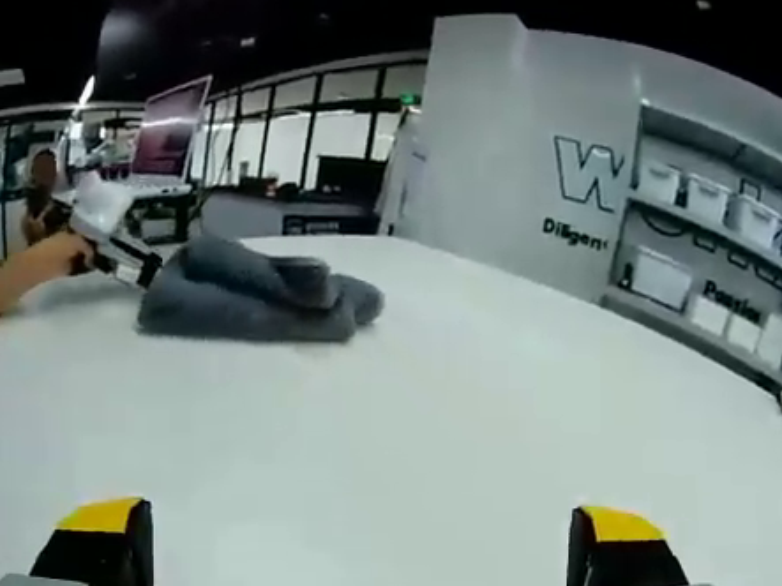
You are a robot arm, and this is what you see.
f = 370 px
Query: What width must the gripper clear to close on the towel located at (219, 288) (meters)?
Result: The towel located at (219, 288) measures 0.088 m across.
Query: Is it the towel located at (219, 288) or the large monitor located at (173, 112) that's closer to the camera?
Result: Of the towel located at (219, 288) and the large monitor located at (173, 112), the camera is closer to the towel.
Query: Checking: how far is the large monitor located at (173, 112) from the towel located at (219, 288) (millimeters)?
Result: The vector from the large monitor located at (173, 112) to the towel located at (219, 288) has a length of 610 mm.
